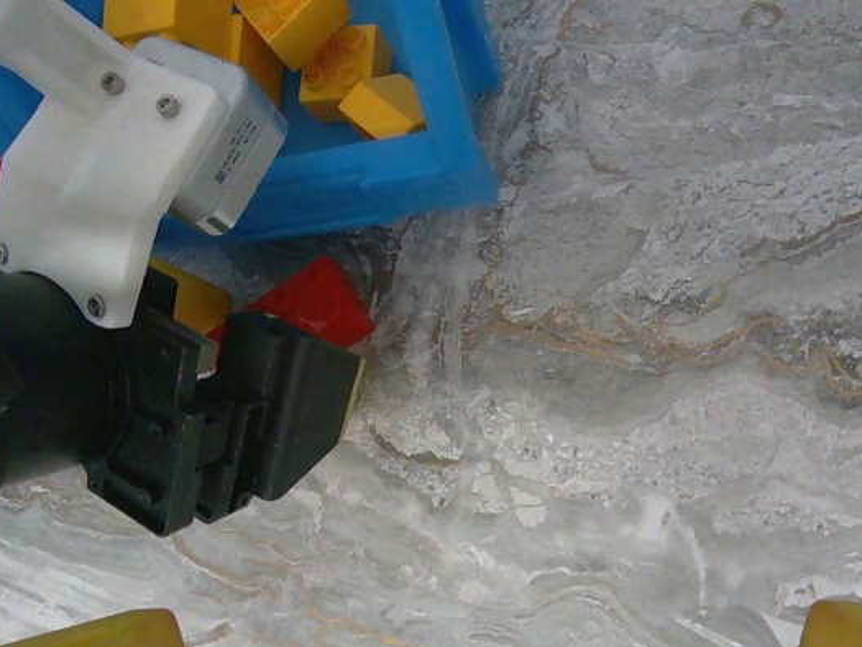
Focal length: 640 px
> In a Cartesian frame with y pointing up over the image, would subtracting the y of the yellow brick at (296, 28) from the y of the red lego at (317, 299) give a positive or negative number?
Negative
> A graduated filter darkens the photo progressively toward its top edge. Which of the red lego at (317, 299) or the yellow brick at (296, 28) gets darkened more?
The yellow brick
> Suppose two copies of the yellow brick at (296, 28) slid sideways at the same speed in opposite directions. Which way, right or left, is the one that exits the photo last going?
Right
